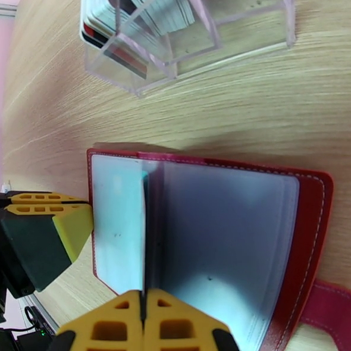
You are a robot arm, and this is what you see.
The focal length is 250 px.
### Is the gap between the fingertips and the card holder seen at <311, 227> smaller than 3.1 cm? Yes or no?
no

